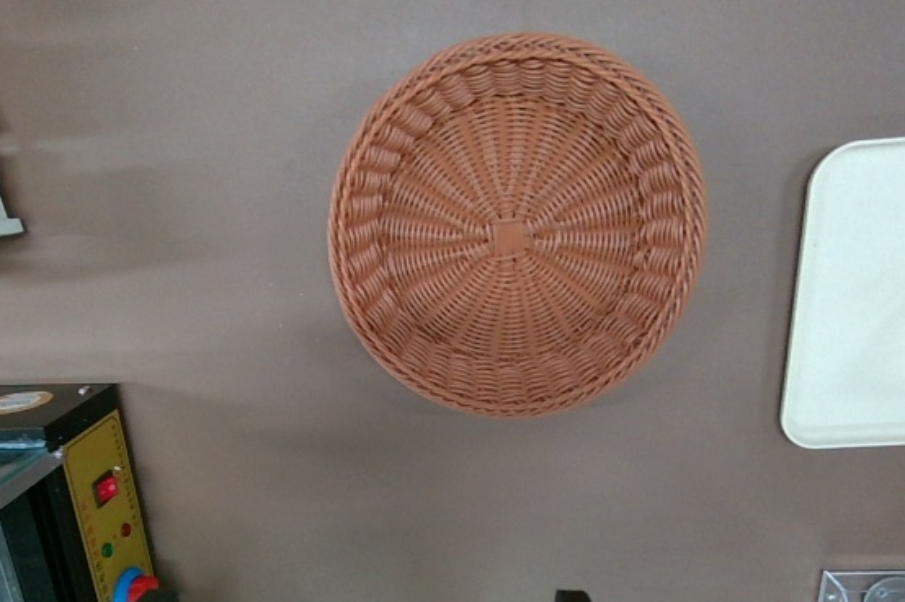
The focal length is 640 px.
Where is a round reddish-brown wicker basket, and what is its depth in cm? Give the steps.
Location: (518, 224)
Endpoints: (517, 35), (517, 415)
Span in pixels = 415 - 35 = 380 px
Actual span ≈ 29.0 cm
Distance from the camera = focal length * actual span / span in pixels = 640 * 29.0 / 380 = 48.8 cm
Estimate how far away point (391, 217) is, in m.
0.538
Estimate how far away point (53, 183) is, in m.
0.558
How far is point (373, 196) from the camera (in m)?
0.517
